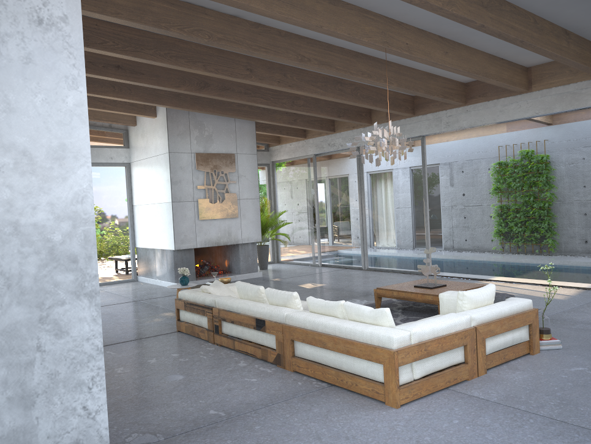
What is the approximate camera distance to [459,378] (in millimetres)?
4346

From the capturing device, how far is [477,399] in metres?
4.00

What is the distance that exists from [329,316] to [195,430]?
150 centimetres

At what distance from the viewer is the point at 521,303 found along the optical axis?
196 inches

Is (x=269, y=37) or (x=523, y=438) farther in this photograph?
(x=269, y=37)

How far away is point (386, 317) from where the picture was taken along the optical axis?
13.9 ft

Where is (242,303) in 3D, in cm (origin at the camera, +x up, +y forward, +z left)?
(-85, 569, 56)

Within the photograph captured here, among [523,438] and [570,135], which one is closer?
[523,438]

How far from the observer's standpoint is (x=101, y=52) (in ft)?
23.0

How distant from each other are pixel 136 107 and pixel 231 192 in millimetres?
2527

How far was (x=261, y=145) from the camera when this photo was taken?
47.4 ft

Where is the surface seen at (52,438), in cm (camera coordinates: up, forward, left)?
(-67, 170, 75)

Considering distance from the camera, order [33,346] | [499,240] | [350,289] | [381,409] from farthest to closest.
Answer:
[499,240] > [350,289] > [381,409] > [33,346]

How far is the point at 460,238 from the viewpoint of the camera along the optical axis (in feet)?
49.1

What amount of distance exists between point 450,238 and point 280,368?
36.6 ft

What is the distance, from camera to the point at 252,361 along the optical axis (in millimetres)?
5342

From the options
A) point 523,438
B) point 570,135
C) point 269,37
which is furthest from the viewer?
point 570,135

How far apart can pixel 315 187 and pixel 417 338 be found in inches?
366

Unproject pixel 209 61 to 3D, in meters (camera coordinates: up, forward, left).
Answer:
(2.31, 7.86, 1.25)

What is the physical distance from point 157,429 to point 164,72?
20.7 ft

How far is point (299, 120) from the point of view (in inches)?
464

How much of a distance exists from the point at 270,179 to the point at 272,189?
0.26 meters
